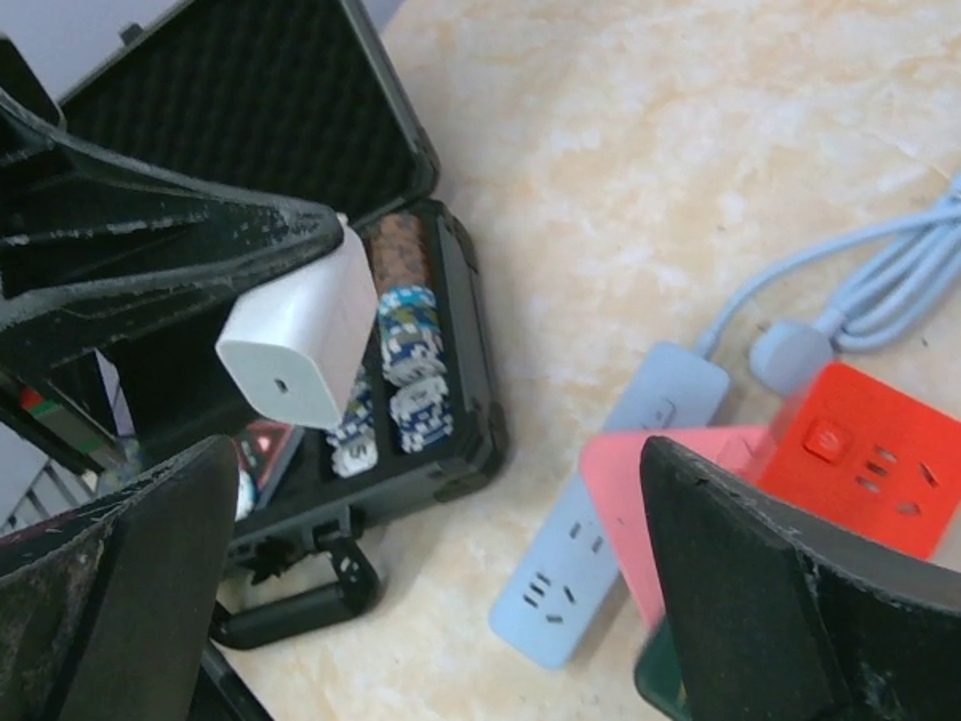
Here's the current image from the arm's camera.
The z-distance from the camera to the white charger plug seen at 291,341 is 6.6 inches.
In the pointing direction, the distance still to close between the jaws and the red cube socket seen at 865,458 is 1.9 inches.
I need to move sideways to line up with the white charger plug seen at 291,341, and the move is 1.4 inches left.
